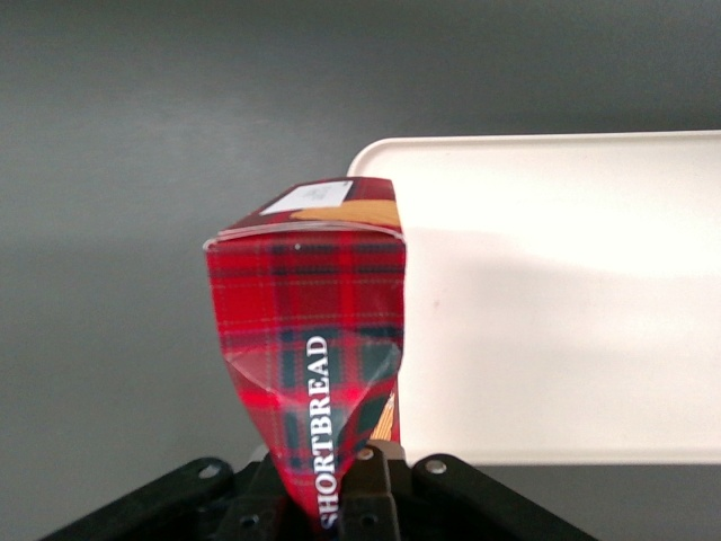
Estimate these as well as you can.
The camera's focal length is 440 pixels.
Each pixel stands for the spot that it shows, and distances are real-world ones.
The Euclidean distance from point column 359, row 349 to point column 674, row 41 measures 0.372 meters.
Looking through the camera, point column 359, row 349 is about 0.088 meters away.
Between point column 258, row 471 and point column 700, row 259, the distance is 0.379 meters.
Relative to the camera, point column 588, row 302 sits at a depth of 0.352 meters.
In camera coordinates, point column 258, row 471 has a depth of 0.110 meters.
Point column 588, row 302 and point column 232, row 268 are 0.338 meters apart.
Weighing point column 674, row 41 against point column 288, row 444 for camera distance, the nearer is point column 288, row 444.
